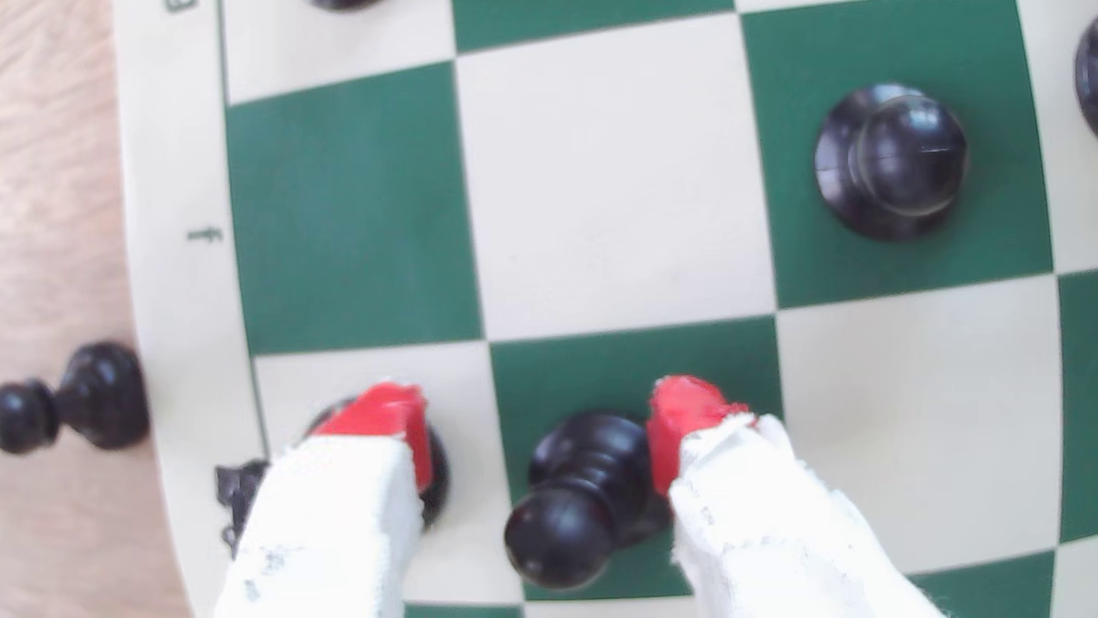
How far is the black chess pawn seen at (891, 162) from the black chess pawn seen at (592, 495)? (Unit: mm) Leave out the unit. 48
